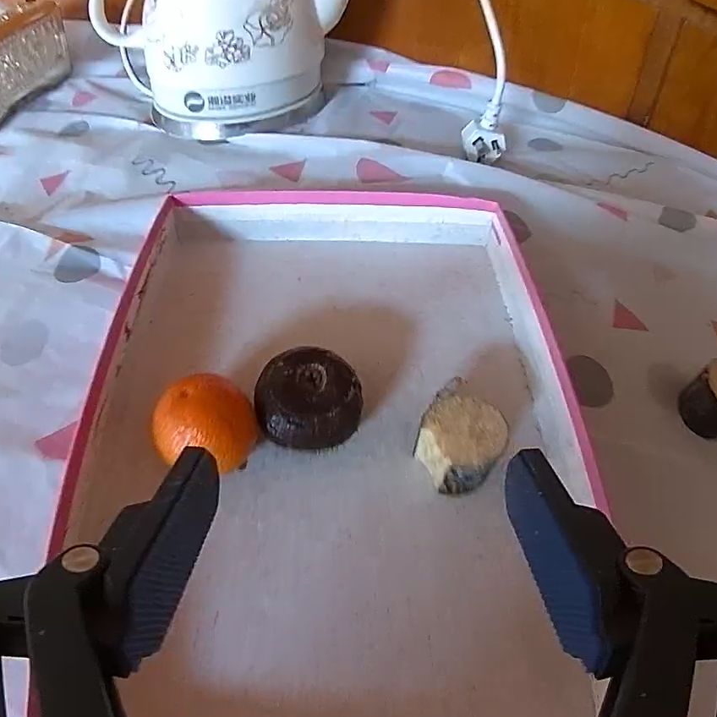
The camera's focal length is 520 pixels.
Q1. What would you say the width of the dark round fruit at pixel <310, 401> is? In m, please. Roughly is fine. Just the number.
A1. 0.04

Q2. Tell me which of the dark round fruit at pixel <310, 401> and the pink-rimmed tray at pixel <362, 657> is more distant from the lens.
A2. dark round fruit

